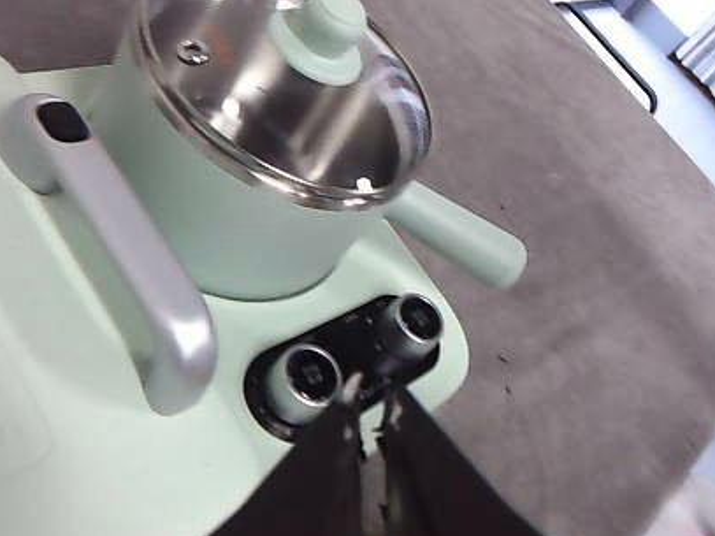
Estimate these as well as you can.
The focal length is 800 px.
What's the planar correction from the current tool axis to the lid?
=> Translate 0.05 m to the left and 0.01 m up.
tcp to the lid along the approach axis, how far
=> Approximately 0.26 m.
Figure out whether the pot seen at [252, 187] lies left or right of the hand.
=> Left, no doubt.
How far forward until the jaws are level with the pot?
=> 0.22 m or so.
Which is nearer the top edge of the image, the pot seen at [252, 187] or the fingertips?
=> The pot seen at [252, 187] is nearer the top of the image than the fingertips.
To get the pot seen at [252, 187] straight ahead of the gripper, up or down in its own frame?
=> For pointing at the pot seen at [252, 187], the required vertical shift in the end effector's frame is down.
